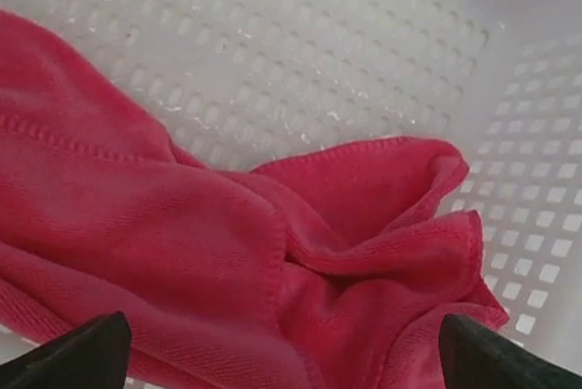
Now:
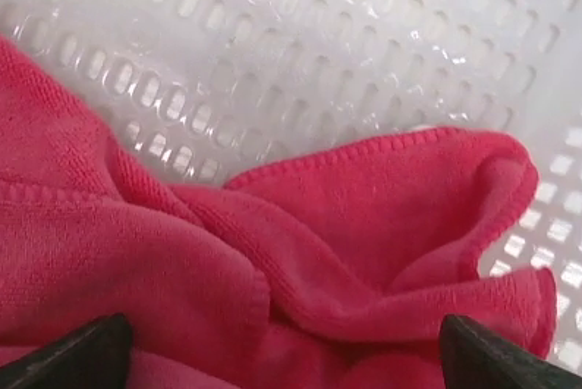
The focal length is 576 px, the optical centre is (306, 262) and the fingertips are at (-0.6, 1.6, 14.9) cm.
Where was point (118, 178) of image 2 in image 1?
[175, 158]
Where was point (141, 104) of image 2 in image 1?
[188, 114]
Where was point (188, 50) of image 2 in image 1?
[220, 77]
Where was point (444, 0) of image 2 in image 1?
[396, 42]
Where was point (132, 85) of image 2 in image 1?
[182, 101]
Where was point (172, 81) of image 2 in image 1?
[209, 97]
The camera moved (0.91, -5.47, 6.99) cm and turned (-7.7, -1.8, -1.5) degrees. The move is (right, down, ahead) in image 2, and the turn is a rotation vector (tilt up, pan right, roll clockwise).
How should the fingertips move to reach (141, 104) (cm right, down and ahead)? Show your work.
Same point in image 1: (188, 114)
Lens distortion: small
Without the rotation = (188, 114) rotated by (7.7, 1.8, 1.5) degrees = (207, 26)
Shift in y = 26 - 104 = -78 px
Pixels from centre = 26 - 262 = -236 px
Depth = (focal length * move down - pixels from centre * move ahead) / shift = (576 * (-5.47) - (-236) * 6.99) / (-78) = (-3150.72 - (-1649.64)) / (-78) = -1501.08 / (-78) = 19.2 cm
Right of the camera = (x - centre x) * depth / focal length = (141 - 306) * 19.2 / 576 = -5.5 cm
Down from the camera = (y - centre y) * depth / focal length = (104 - 262) * 19.2 / 576 = -5.3 cm
Offset = (right, down, depth) - fingertips = (-5.5, -5.3, 19.2) - (-0.6, 1.6, 14.9) = (-4.9, -6.9, 4.3) cm
Would closing now pinch that exact spot? no
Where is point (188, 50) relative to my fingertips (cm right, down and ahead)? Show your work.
Same point in image 1: (220, 77)
Lens distortion: small
Without the rotation = (220, 77) rotated by (7.7, 1.8, 1.5) degrees = (240, -14)
Shift in y = -14 - 50 = -64 px
Pixels from centre = -14 - 262 = -276 px
Depth = (focal length * move down - pixels from centre * move ahead) / shift = (576 * (-5.47) - (-276) * 6.99) / (-64) = (-3150.72 - (-1929.24)) / (-64) = -1221.48 / (-64) = 19.1 cm
Right of the camera = (x - centre x) * depth / focal length = (188 - 306) * 19.1 / 576 = -3.9 cm
Down from the camera = (y - centre y) * depth / focal length = (50 - 262) * 19.1 / 576 = -7.0 cm
Offset = (right, down, depth) - fingertips = (-3.9, -7.0, 19.1) - (-0.6, 1.6, 14.9) = (-3.3, -8.6, 4.2) cm
Would closing now pinch that exact spot? no
